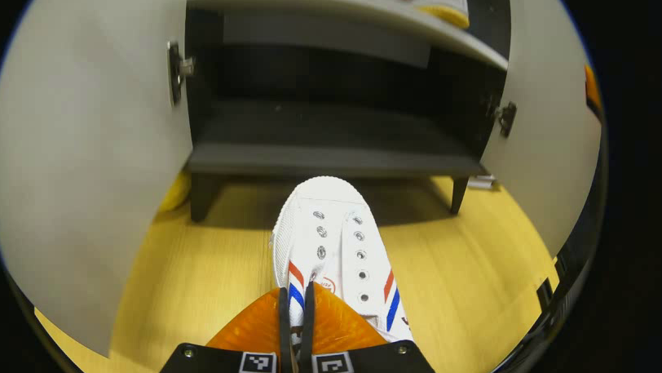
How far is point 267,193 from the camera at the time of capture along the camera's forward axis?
0.421m

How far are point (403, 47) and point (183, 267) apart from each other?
0.587 m

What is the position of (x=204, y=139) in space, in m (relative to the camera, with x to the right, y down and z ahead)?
(-0.151, -0.063, 0.280)

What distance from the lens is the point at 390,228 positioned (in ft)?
1.286

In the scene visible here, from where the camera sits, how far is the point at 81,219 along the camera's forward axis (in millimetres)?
81

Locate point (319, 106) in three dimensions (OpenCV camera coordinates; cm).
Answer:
(-1.9, -16.3, 44.8)

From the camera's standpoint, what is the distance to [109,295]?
9.8 centimetres

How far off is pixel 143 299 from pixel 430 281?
360 mm

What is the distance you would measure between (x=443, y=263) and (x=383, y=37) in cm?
47.1

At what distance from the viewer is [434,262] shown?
1.121 feet

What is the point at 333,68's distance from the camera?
457mm

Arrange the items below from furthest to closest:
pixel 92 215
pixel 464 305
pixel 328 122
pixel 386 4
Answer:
pixel 328 122 > pixel 464 305 > pixel 386 4 > pixel 92 215

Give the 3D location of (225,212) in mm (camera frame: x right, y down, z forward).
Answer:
(-157, 47, 367)

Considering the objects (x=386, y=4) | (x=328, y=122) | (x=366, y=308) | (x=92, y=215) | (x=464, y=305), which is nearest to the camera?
(x=92, y=215)

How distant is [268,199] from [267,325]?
1.064 feet

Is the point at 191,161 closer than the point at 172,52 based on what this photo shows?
No

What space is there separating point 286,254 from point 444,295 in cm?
25.8

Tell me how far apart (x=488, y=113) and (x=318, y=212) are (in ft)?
1.176

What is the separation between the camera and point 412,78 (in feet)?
1.681

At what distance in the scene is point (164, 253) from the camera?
0.282 metres

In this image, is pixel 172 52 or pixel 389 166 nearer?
pixel 172 52

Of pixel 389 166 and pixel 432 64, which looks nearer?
pixel 389 166

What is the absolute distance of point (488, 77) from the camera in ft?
1.117
